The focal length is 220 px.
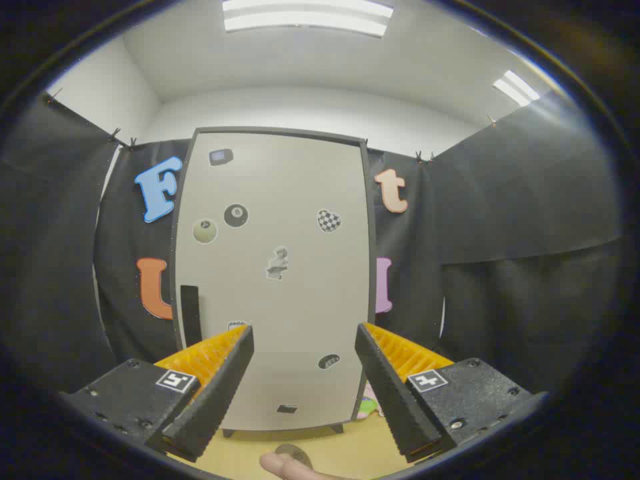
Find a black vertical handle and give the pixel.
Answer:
[190, 315]

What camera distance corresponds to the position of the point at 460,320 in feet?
2.748

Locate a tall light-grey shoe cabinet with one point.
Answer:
(273, 280)

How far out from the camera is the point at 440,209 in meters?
1.036

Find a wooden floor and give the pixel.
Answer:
(347, 447)

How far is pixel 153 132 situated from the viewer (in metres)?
1.004

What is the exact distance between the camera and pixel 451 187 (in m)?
0.953

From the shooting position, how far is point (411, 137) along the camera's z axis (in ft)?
4.561

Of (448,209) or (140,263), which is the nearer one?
(140,263)

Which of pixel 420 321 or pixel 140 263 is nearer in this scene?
pixel 140 263

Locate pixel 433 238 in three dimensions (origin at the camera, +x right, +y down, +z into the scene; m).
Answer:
(0.634, -0.012, 1.082)

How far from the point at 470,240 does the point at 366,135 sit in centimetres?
101.7

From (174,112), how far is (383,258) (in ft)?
6.336

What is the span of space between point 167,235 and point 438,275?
1389 mm

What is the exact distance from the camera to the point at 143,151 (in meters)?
0.788

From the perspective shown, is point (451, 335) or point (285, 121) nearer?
point (451, 335)

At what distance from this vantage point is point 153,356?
24.63 inches

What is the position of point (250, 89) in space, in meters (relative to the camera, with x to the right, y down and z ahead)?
(-0.522, -1.415, 1.247)

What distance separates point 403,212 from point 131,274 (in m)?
1.463

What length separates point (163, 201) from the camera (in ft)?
2.629
